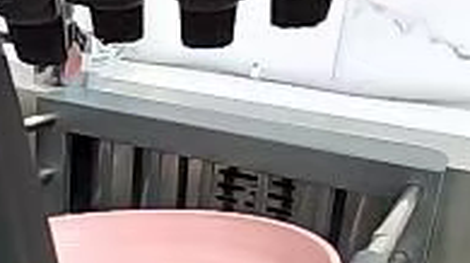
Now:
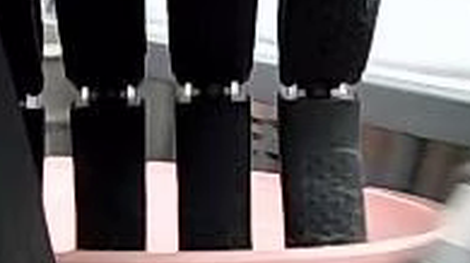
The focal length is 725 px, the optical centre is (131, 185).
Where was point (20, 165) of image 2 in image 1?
on the gripper
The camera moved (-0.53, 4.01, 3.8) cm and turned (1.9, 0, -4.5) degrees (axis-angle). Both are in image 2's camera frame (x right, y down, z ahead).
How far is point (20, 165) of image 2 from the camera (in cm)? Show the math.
Same point in image 1: it moves with the camera, so can't triangulate
Estimated depth ≈ 6.9 cm
